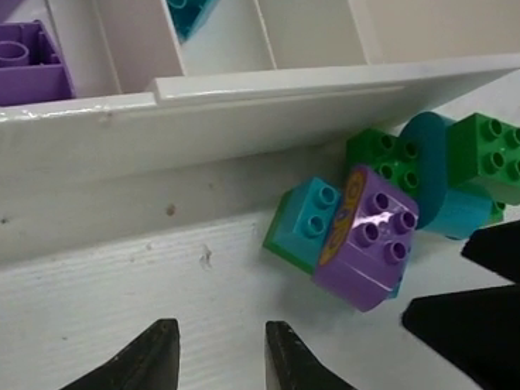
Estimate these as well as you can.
<question>Is the purple studded plastic brick near (365,256) neither right of the centre nor in the exact middle of the photo?</question>
<answer>No</answer>
<question>Which side edge, right or left, could the purple studded plastic brick near (365,256) reach with the shorter sideways trip?</question>
<answer>Right</answer>
